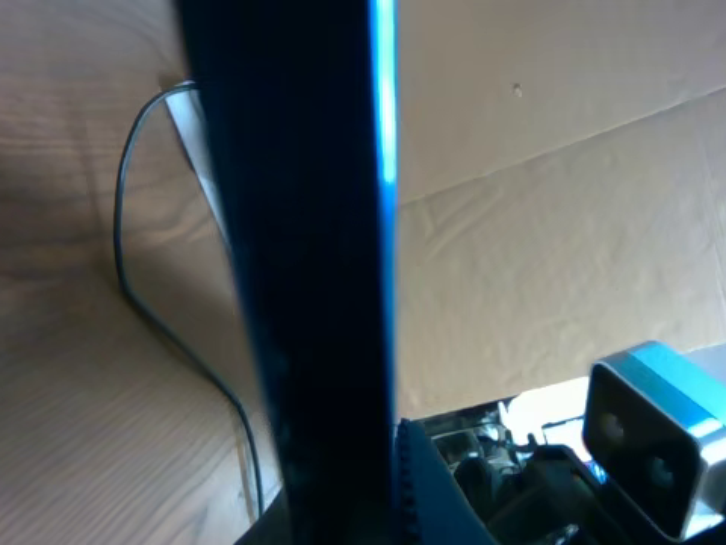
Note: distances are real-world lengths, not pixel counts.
The spot at pixel 493,294 lies at a distance from the spot at pixel 710,174 of about 39.9 cm.
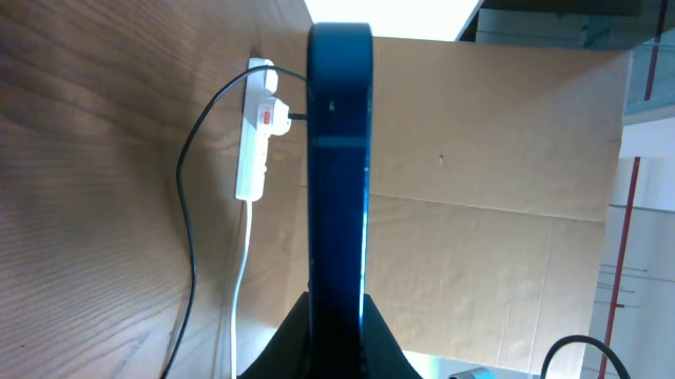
The spot at pixel 17,167 lies at a distance from the spot at pixel 201,244 of about 24.7 cm.
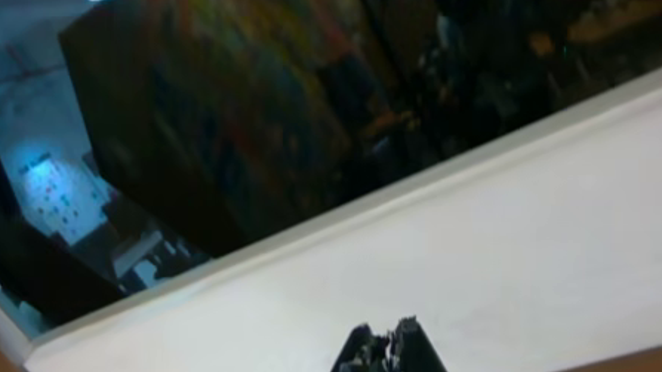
The spot at pixel 301,220 lies at a distance from the spot at pixel 265,8 of about 32.9 cm.
